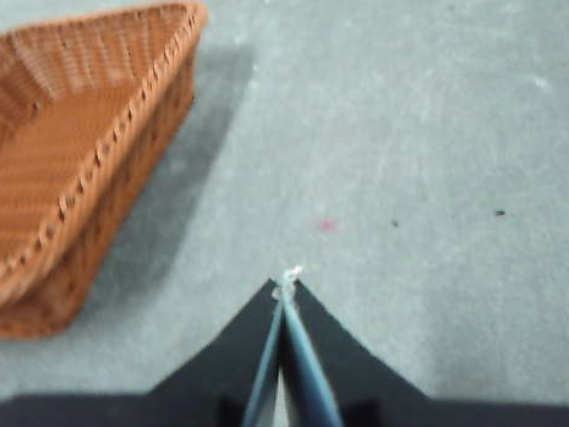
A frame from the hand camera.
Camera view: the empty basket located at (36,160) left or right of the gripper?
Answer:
left
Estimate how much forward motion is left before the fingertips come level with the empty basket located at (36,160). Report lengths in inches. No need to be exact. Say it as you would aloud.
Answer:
ten inches
